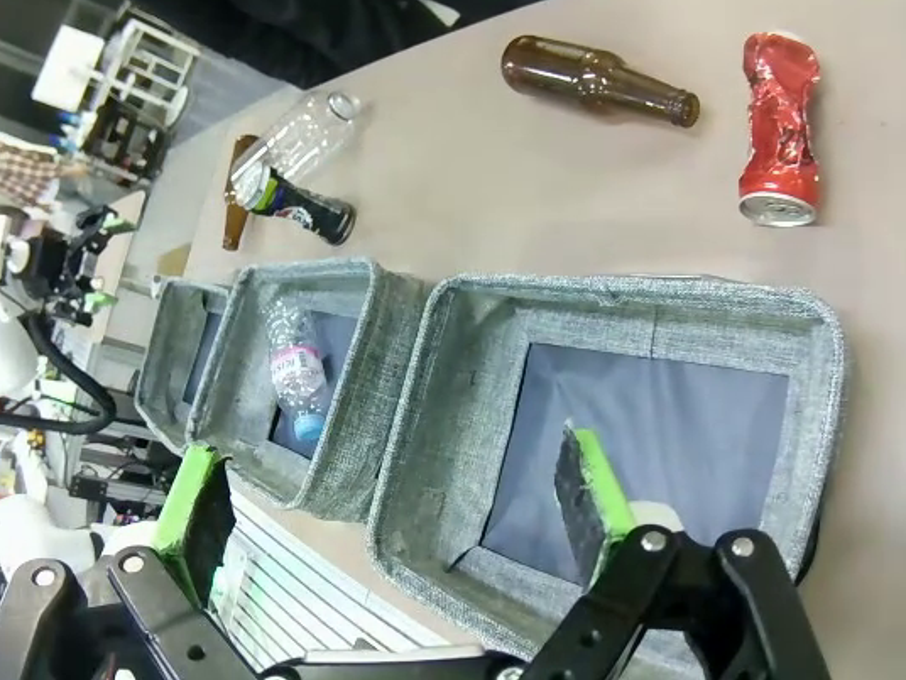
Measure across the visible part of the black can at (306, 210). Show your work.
Real size ≈ 14.8 cm
Endpoints: (235, 177), (350, 231)
Size in pixels = sqrt((350 - 235)^2 + (231 - 177)^2) = 127 px
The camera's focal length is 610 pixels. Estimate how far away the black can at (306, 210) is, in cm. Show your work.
Distance from the camera = focal length * real size / size in pixels = 610 * 14.8 / 127 = 71.1 cm
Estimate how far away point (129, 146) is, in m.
4.804
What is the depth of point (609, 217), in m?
0.441
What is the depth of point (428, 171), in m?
0.631
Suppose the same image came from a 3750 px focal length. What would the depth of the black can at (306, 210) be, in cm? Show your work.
Distance from the camera = focal length * real size / size in pixels = 3750 * 14.8 / 127 = 437.0 cm
